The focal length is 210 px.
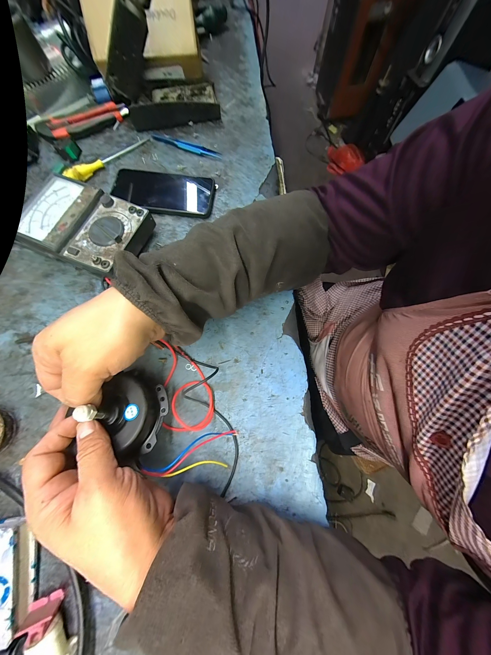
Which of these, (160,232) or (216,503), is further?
(160,232)

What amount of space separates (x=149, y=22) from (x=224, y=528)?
0.672 m

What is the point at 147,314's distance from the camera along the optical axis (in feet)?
0.566

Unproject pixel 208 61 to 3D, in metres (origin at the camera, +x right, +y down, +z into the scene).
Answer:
(-0.081, -0.588, 0.464)

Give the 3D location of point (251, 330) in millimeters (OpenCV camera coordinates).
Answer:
(8, 4, 294)

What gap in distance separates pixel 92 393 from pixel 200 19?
31.86 inches

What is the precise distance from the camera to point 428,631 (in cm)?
16.3

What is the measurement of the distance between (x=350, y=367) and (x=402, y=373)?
0.125 meters

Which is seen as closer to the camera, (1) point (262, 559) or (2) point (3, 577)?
(1) point (262, 559)

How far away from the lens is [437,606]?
0.180 metres

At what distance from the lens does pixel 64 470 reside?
17.9 centimetres

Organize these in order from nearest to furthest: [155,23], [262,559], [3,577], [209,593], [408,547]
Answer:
[209,593] → [262,559] → [3,577] → [155,23] → [408,547]

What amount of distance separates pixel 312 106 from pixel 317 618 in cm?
255.3

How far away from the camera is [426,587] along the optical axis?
185mm

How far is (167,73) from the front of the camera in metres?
0.375

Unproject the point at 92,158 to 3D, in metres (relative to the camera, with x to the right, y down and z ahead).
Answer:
(-0.275, -0.305, 0.379)

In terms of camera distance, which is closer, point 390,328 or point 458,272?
point 458,272

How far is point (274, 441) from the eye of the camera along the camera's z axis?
258 mm

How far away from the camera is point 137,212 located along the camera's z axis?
294mm

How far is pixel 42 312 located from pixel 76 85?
432mm

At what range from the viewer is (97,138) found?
389mm

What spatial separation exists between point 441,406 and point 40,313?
0.489 meters

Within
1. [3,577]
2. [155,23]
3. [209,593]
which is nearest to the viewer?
[209,593]
